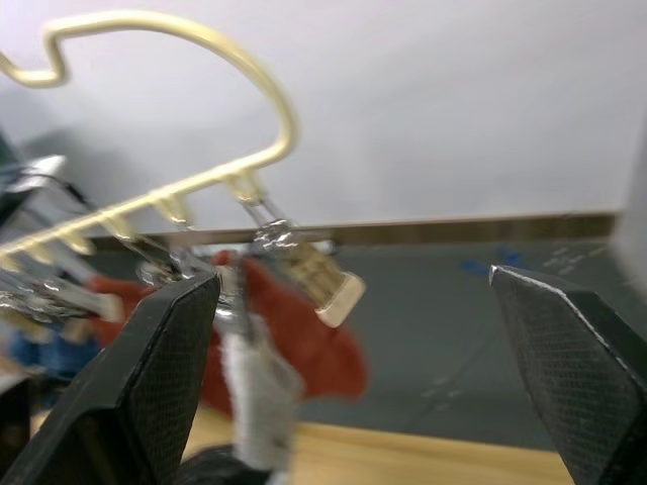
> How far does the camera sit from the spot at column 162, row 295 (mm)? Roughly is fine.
Depth: 80mm.
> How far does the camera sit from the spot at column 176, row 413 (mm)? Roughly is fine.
Depth: 73mm.
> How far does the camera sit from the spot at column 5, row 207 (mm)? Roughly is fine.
Depth: 936mm.
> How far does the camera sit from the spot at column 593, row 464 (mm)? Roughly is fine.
Depth: 66mm.
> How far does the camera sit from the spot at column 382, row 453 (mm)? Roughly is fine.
Depth: 316mm.
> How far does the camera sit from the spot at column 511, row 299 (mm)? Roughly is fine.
Depth: 94mm.
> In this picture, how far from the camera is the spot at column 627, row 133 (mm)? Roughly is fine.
About 816mm.
